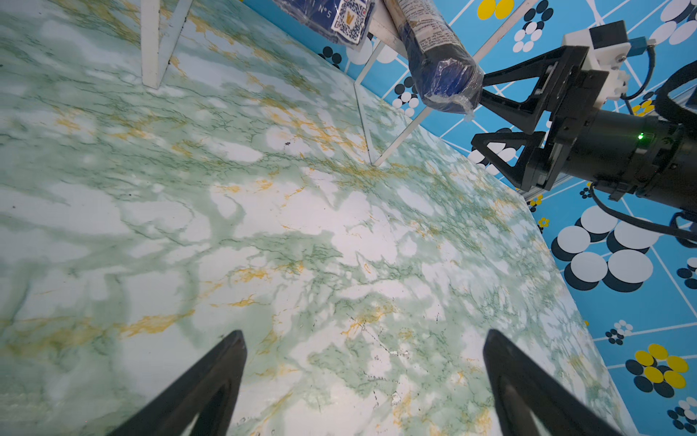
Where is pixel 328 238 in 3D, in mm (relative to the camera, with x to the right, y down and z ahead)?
(-40, 38, 280)

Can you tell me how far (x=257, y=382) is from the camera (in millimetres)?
179

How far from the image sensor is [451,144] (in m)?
0.705

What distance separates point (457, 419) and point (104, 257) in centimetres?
34.4

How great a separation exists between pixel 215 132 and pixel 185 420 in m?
0.259

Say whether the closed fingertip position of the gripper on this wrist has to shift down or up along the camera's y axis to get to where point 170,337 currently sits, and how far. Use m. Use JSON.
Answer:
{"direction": "down", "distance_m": 0.034}

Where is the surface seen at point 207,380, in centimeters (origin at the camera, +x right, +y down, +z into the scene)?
(-4.5, 4.7, 6.9)

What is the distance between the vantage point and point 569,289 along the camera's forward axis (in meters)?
0.694

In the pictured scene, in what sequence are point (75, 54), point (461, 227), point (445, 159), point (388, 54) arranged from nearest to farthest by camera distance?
point (75, 54)
point (461, 227)
point (388, 54)
point (445, 159)

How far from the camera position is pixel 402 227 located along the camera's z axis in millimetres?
367

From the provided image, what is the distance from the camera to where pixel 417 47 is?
202 millimetres

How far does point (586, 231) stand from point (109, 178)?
0.987 meters

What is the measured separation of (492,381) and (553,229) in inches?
34.51

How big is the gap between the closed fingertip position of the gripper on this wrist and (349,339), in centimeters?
16.0

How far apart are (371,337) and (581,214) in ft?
2.627

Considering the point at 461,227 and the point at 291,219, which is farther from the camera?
the point at 461,227

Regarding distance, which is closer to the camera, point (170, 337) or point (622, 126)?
point (170, 337)

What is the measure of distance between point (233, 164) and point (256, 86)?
0.135 m

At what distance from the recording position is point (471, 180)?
24.47 inches

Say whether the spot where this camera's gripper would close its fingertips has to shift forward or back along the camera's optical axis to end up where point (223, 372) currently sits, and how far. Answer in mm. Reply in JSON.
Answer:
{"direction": "back", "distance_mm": 17}

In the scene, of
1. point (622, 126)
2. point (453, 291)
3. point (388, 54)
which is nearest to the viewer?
point (622, 126)

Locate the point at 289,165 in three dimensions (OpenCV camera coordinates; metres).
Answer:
(-0.090, -0.043, 0.298)

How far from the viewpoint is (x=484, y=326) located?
0.365 metres

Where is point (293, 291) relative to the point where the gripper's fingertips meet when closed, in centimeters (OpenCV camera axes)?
(-6.5, 2.7, 13.2)

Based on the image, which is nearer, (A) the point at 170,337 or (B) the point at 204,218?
(A) the point at 170,337

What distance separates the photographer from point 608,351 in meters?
0.594

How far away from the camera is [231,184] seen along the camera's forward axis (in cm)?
24.2
